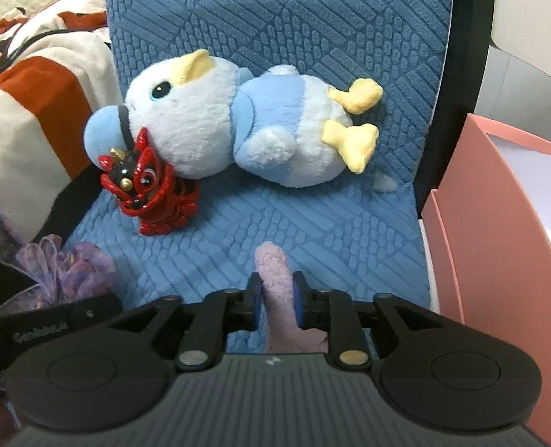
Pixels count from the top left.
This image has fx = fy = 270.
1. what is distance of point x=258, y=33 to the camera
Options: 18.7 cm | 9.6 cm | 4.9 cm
18.7 cm
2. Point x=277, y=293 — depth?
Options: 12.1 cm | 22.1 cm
12.1 cm
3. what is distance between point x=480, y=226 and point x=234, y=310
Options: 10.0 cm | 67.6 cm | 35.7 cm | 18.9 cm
18.9 cm
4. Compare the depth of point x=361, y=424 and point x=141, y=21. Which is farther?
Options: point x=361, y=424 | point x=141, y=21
point x=141, y=21
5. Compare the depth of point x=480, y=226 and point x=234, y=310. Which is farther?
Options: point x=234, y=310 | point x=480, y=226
point x=480, y=226
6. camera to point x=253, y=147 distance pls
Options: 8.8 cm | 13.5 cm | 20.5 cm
20.5 cm
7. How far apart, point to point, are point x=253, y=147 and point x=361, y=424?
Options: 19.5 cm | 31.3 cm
19.5 cm
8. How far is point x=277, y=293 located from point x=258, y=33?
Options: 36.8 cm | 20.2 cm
20.2 cm
